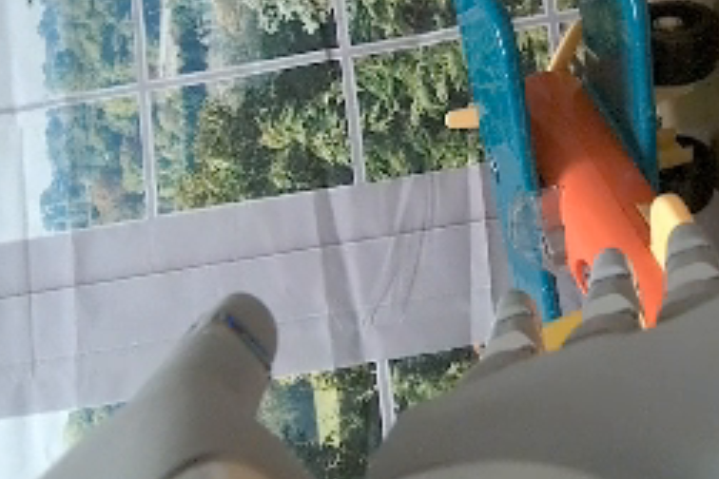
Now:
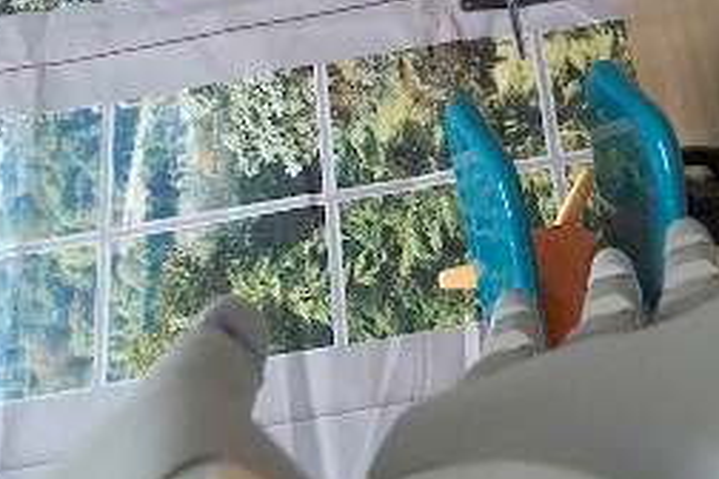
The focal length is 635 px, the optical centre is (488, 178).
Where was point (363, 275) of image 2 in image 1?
[378, 123]
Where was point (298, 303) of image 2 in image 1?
[321, 147]
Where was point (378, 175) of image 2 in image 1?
[388, 32]
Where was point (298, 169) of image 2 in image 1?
[314, 27]
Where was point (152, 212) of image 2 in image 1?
[184, 66]
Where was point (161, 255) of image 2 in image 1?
[195, 104]
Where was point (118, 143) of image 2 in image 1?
[146, 2]
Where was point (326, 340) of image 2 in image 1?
[347, 179]
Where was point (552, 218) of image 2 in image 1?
[544, 66]
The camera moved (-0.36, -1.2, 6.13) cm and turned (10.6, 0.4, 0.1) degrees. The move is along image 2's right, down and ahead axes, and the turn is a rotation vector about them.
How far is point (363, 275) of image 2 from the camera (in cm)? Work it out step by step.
Match in image 1: (378, 123)
Lens distortion: small, but non-square pixels can throw off triangulation
Depth: about 53.3 cm
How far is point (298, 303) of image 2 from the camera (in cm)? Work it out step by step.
Match in image 1: (321, 147)
Lens distortion: small, but non-square pixels can throw off triangulation
Depth: about 52.8 cm
